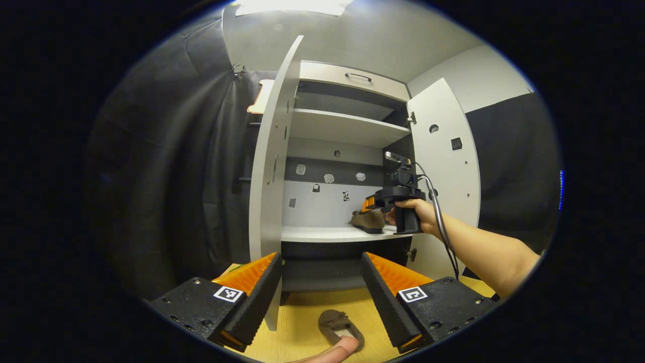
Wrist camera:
The distance from the camera to pixel x=372, y=166 is 750 millimeters.
The distance from the camera to pixel x=365, y=87 is 493 millimeters.
The distance from the camera to pixel x=401, y=116 is 564 millimeters.
The distance from the camera to pixel x=432, y=132 is 400 millimeters.
The distance from the camera to pixel x=342, y=173 is 727 millimeters.
The distance from the camera to pixel x=338, y=291 is 489 millimeters.
